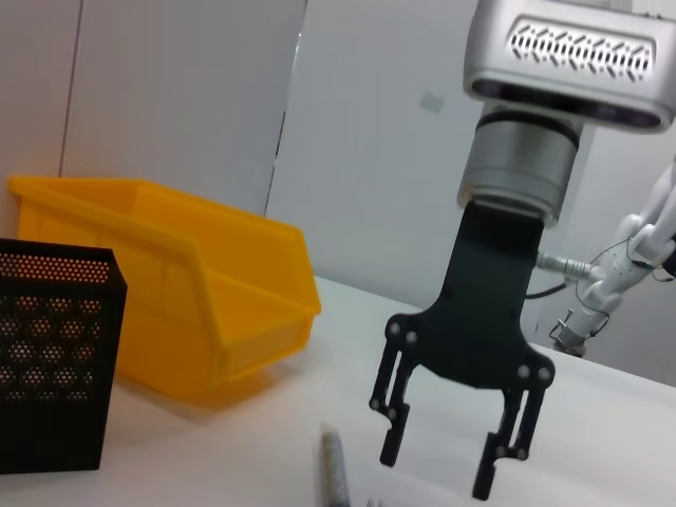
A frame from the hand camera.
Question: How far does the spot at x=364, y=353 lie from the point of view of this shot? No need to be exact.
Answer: 644 millimetres

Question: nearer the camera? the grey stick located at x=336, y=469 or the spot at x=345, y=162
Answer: the grey stick located at x=336, y=469

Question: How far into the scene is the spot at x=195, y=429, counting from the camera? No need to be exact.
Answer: 429 millimetres

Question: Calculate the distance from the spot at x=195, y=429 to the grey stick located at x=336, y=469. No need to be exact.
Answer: 101 millimetres

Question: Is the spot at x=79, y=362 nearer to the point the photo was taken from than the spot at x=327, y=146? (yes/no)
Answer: yes

